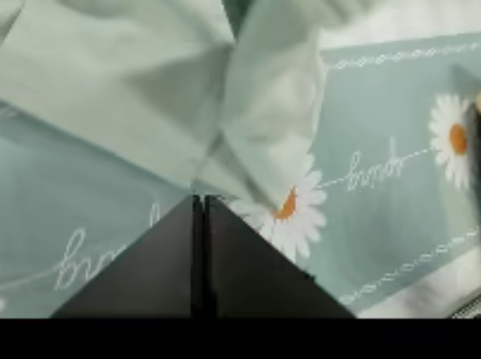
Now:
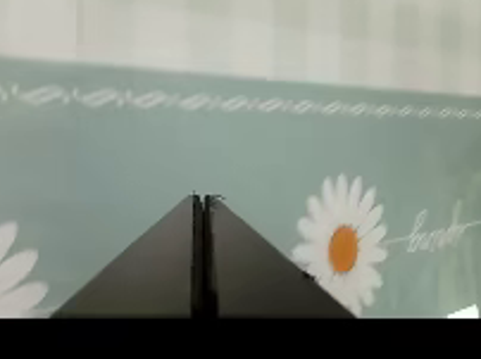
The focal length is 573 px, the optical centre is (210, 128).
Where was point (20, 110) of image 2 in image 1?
out of view
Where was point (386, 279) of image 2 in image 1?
[330, 217]
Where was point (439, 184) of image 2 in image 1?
[370, 124]
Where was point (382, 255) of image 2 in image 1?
[321, 196]
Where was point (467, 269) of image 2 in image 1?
[413, 196]
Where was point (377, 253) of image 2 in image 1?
[316, 195]
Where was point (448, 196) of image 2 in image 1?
[382, 133]
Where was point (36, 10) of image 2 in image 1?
out of view
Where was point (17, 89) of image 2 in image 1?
out of view
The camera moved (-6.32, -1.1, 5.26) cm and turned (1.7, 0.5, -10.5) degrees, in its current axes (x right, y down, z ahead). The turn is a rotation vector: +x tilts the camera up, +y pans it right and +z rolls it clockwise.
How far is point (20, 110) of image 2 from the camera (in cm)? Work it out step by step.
In image 1: out of view, so can't triangulate
Estimated depth ≈ 30.7 cm
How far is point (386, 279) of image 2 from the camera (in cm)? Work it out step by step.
In image 1: (330, 217)
Lens distortion: small
Corrected for the turn = (330, 217) rotated by (-1.7, -0.5, 10.5) degrees = (306, 254)
Shift in x = 306 − 386 = -80 px
Pixels from centre = 306 − 210 = 96 px
Depth = (focal length × move right − pixels from centre × move ahead) / shift = (573 × (-6.32) − 96 × 5.26) / (-80) = (-3621.36 − 504.96) / (-80) = -4126.32 / (-80) = 51.6 cm
